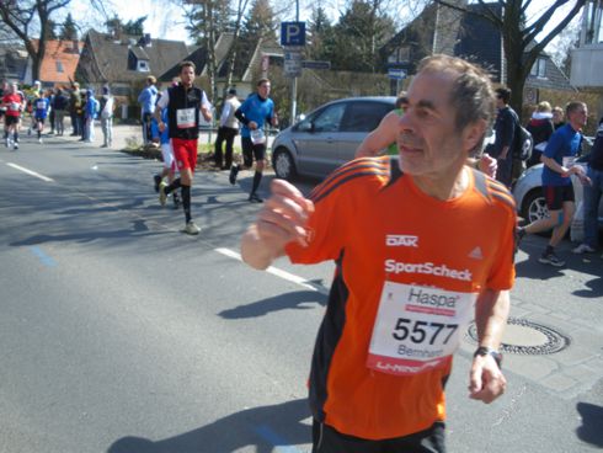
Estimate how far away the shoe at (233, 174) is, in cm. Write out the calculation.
Opposite edges: (236, 164), (230, 184)
Actual span across the line of sight ≈ 31.6 cm
Apparent span = sqrt((236 - 230)^2 + (184 - 164)^2) = 21 px
Focal length ≈ 630 px
Depth = focal length * actual span / apparent span = 630 * 31.6 / 21 = 948.0 cm
